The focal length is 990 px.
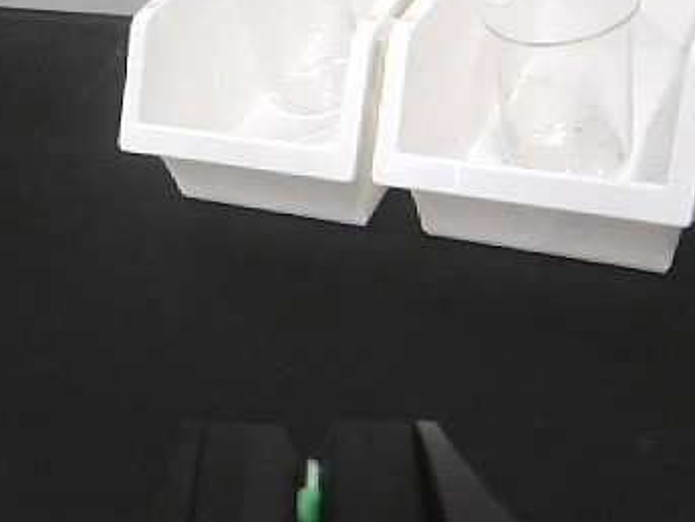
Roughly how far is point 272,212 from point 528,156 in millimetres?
149

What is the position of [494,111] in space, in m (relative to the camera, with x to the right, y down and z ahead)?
(0.084, -0.086, 0.574)

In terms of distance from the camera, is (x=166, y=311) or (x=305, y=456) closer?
(x=305, y=456)

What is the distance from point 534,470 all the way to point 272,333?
0.500 ft

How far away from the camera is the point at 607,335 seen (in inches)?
18.32

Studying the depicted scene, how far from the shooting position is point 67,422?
1.594ft

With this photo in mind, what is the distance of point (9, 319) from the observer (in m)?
0.551

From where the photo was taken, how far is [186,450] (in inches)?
4.30

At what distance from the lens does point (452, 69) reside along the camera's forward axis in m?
0.523

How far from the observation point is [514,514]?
406 mm

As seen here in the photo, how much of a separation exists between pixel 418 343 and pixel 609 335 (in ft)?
0.289

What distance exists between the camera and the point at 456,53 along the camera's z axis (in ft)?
1.724

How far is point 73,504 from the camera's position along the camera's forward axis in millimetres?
448

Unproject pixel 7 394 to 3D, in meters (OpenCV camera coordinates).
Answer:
(-0.175, 0.068, 0.508)

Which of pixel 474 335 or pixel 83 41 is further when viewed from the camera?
pixel 83 41

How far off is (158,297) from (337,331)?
0.358 ft

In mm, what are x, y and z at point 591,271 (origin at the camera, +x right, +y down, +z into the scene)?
(120, 5, 497)

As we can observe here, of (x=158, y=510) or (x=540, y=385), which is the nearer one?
(x=158, y=510)

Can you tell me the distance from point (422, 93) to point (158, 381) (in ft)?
0.643

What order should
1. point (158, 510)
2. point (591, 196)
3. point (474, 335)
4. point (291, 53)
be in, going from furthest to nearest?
1. point (291, 53)
2. point (474, 335)
3. point (591, 196)
4. point (158, 510)

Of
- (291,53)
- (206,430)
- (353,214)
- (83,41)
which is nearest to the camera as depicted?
(206,430)

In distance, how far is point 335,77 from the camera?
0.657 metres

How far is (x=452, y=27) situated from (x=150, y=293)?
0.217 m
